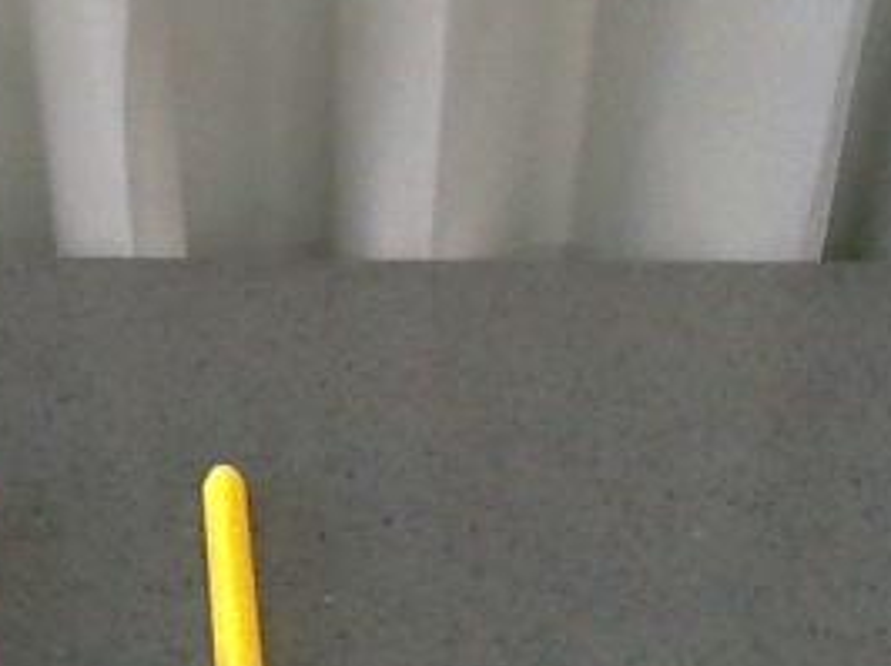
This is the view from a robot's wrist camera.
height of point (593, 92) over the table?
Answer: Roughly 0.070 m
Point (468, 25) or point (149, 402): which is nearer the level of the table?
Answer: Point (149, 402)
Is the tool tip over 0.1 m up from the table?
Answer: Yes
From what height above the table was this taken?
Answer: Roughly 0.361 m
